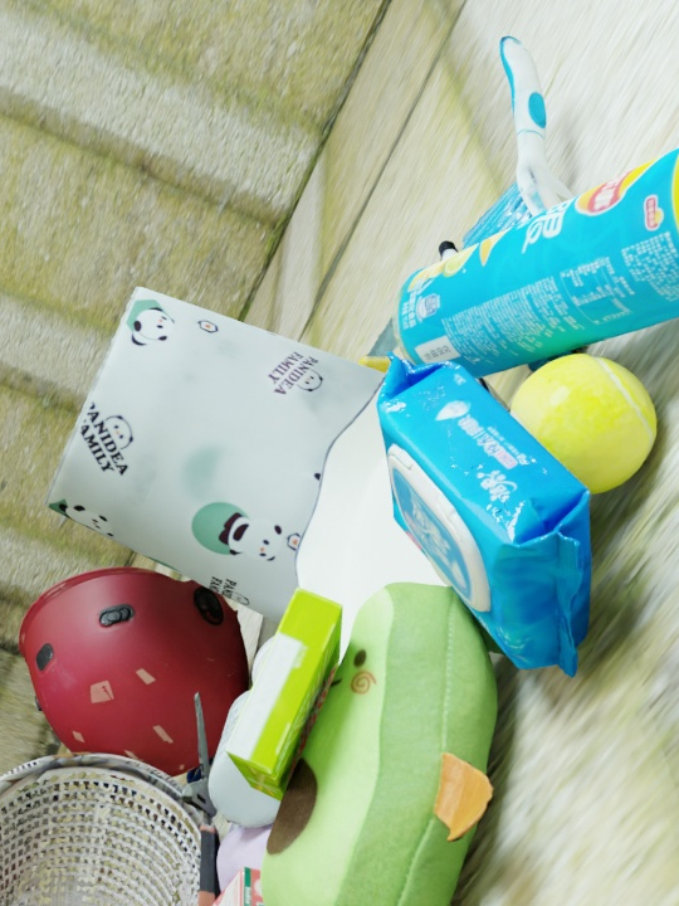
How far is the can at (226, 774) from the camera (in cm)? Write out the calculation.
Edge pixels: (235, 698), (271, 824)
True size ≈ 9.6 cm
Apparent size = sqrt((271 - 235)^2 + (824 - 698)^2) = 131 px
Focal length ≈ 1150 px
Depth = focal length * true size / apparent size = 1150 * 9.6 / 131 = 84.3 cm
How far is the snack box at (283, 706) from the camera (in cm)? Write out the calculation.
Edge pixels: (323, 596), (248, 783)
True size ≈ 10.4 cm
Apparent size = sqrt((323 - 248)^2 + (783 - 596)^2) = 201 px
Depth = focal length * true size / apparent size = 1150 * 10.4 / 201 = 59.5 cm
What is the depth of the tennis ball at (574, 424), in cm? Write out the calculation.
Edge pixels: (536, 369), (639, 469)
True size ≈ 6.6 cm
Apparent size = sqrt((639 - 536)^2 + (469 - 369)^2) = 144 px
Depth = focal length * true size / apparent size = 1150 * 6.6 / 144 = 52.7 cm
